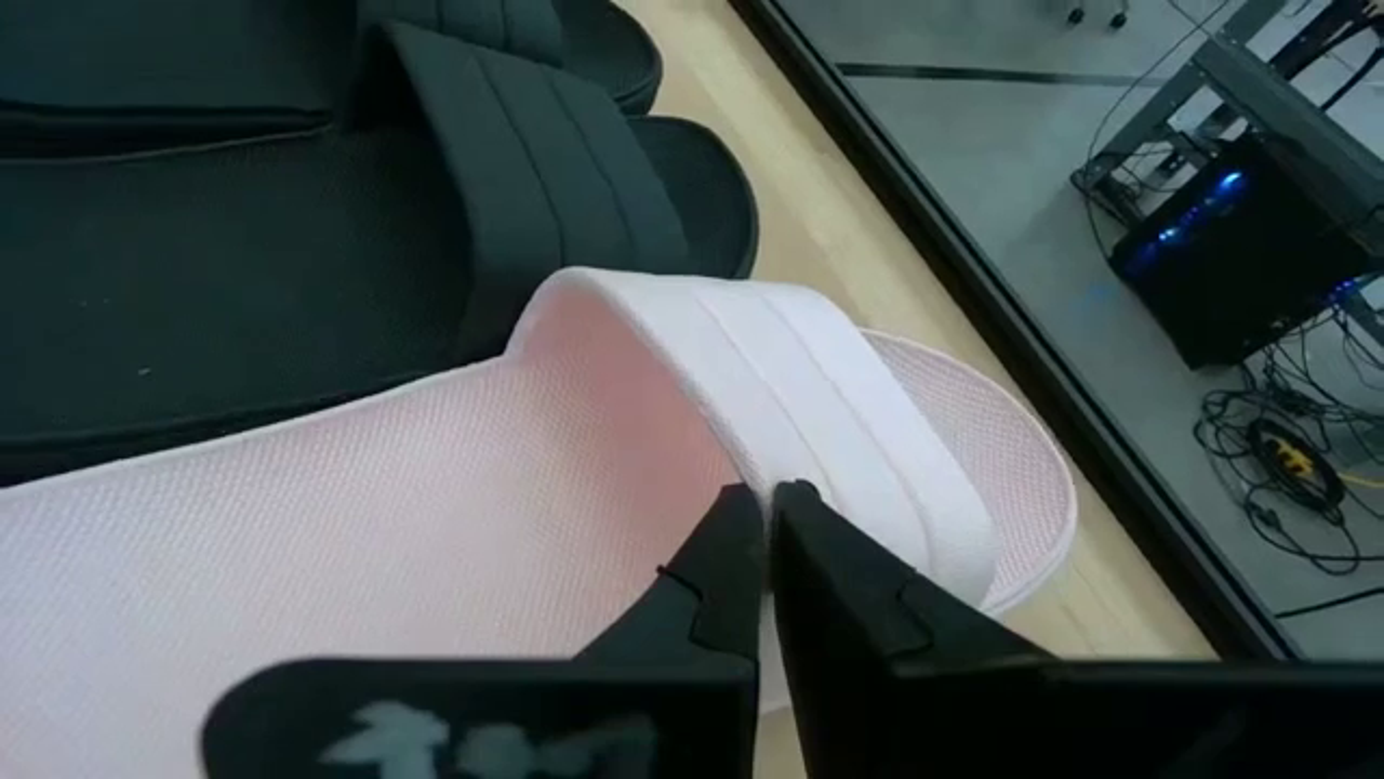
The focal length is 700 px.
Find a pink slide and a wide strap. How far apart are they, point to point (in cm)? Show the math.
Pink slide: at (444, 520), depth ~ 14.9 cm
Wide strap: at (814, 418), depth ~ 13.4 cm
Offset in the image plane ~ 8.0 cm
Depth offset = 14.9 - 13.4 = 1.5 cm
Distance = sqrt(offset in the image plane**2 + depth offset**2) = sqrt(8.0**2 + 1.5**2) = 8.1 cm
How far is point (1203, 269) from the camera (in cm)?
198.6
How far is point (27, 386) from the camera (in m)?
0.136
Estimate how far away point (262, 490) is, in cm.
14.1
